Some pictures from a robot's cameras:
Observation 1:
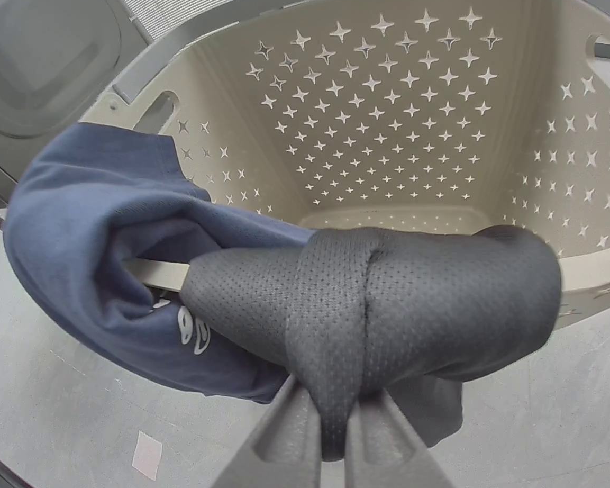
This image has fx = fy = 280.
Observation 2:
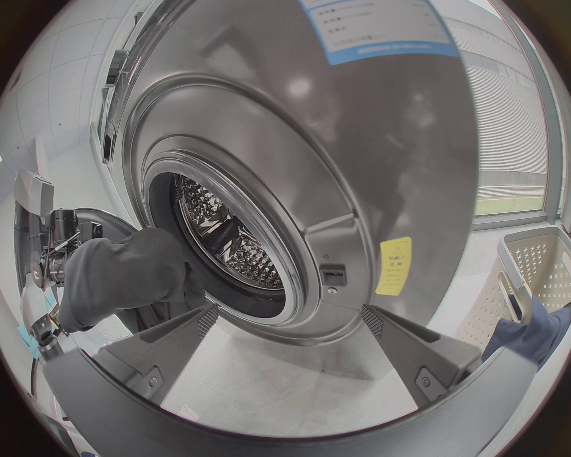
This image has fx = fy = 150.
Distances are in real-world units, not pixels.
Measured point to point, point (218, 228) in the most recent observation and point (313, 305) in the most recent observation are 0.453 m apart.
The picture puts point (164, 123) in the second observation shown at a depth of 0.112 m.
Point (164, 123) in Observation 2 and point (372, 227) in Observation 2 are 0.208 m apart.
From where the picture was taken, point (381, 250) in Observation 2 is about 0.089 m away.
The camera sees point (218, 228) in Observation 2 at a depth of 0.519 m.
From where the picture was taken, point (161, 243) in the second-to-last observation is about 0.112 m away.
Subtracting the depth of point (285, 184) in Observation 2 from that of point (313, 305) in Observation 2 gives 0.065 m.
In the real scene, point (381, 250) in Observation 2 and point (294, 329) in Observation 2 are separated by 0.216 m, point to point.
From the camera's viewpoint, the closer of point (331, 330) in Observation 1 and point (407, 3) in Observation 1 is point (331, 330) in Observation 1.
